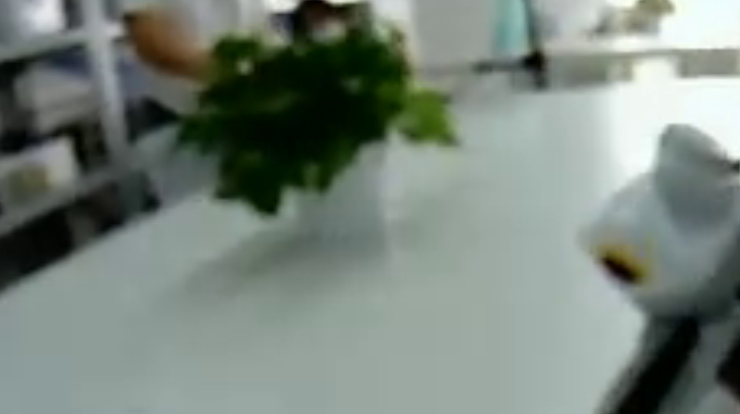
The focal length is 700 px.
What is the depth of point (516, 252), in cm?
79.7
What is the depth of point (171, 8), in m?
1.368
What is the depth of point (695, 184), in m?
0.282
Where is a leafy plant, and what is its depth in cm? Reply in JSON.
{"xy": [288, 112], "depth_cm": 81.4}
